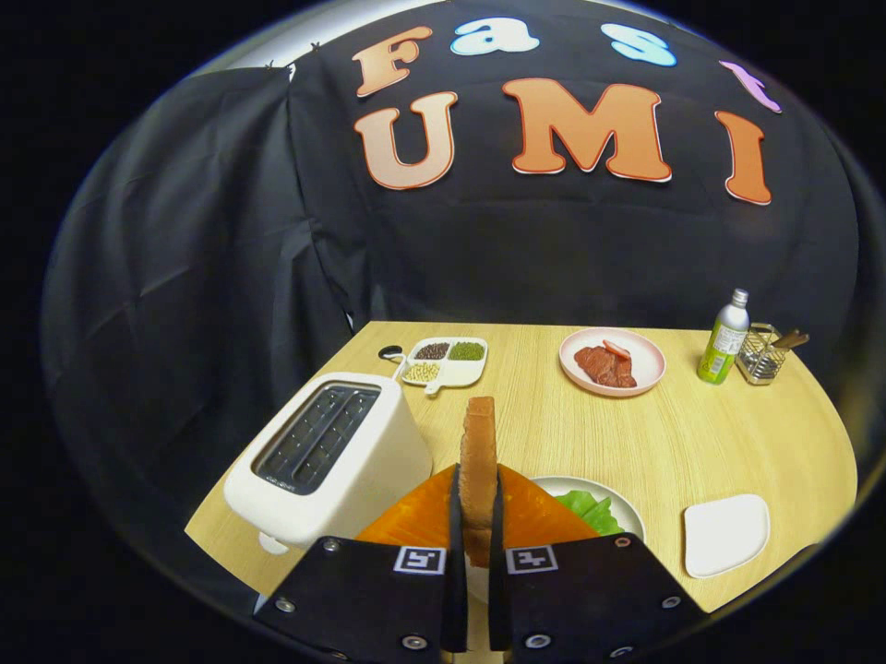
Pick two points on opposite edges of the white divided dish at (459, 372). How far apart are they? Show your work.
Actual size ≈ 16.0 cm
Edge pixels: (399, 367), (484, 363)
Size in pixels = √((484 − 399)² + (367 − 363)²) = 85 px
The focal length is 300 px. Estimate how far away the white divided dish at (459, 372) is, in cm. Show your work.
Depth = focal length × actual size ÷ size in pixels = 300 × 16.0 ÷ 85 = 56.5 cm
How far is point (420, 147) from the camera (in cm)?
63.1
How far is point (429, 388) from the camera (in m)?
0.485
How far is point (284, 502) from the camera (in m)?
0.148
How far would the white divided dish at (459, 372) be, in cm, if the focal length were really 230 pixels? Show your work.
Depth = focal length × actual size ÷ size in pixels = 230 × 16.0 ÷ 85 = 43.3 cm
